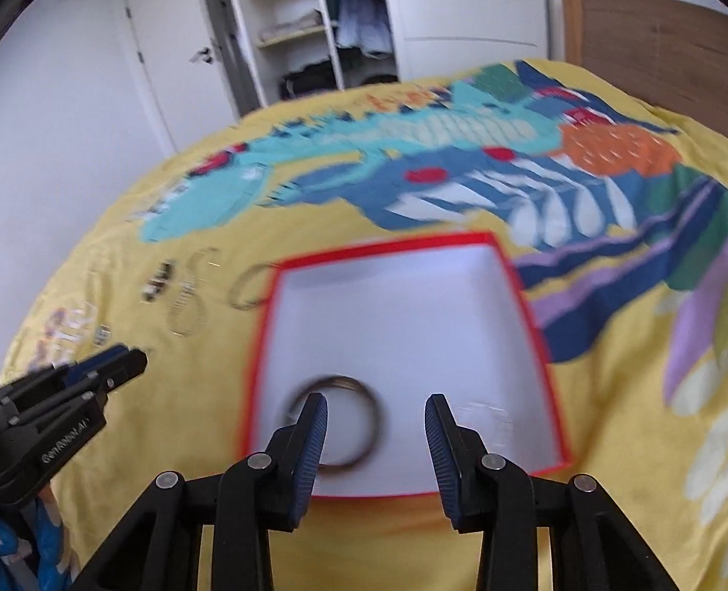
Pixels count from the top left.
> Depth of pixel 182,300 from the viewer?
The camera is 35.4 cm from pixel 182,300.
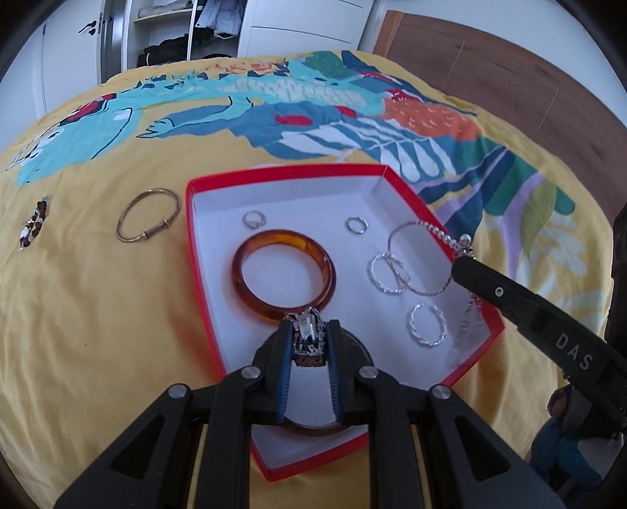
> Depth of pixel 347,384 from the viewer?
The camera is 7.6 cm from pixel 347,384.
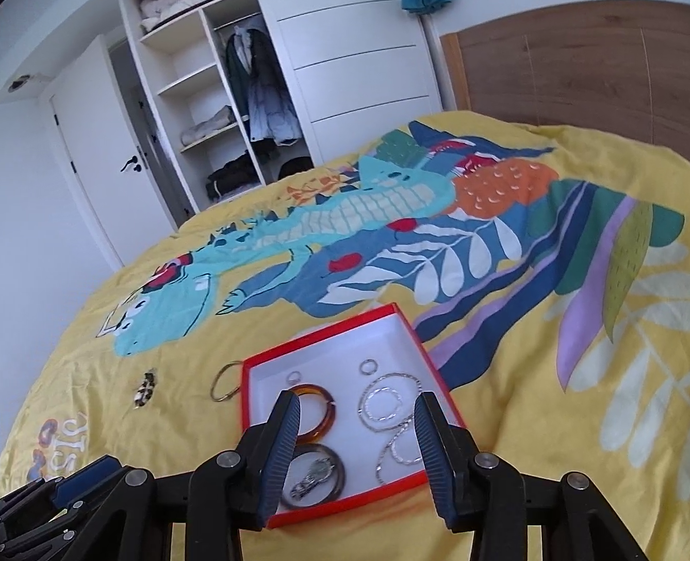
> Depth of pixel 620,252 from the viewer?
The camera is 27.2 cm from pixel 620,252.
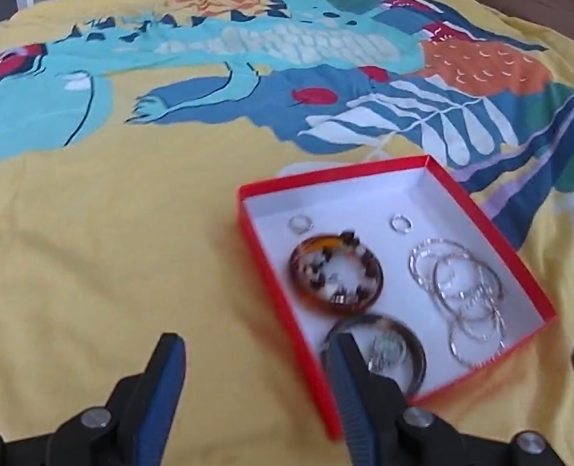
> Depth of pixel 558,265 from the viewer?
The camera is 32.3 cm from pixel 558,265.
